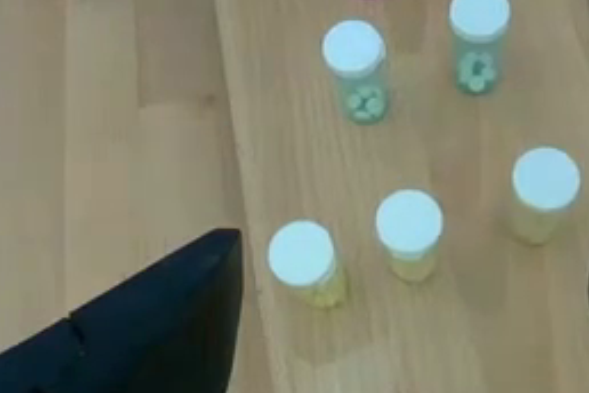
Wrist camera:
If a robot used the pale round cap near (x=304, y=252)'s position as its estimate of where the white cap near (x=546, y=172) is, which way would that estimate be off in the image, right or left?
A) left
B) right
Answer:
A)
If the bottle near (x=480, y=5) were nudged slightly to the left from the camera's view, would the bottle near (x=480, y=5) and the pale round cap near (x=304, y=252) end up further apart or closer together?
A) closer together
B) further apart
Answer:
A)
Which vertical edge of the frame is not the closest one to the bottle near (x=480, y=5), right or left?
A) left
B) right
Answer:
A)
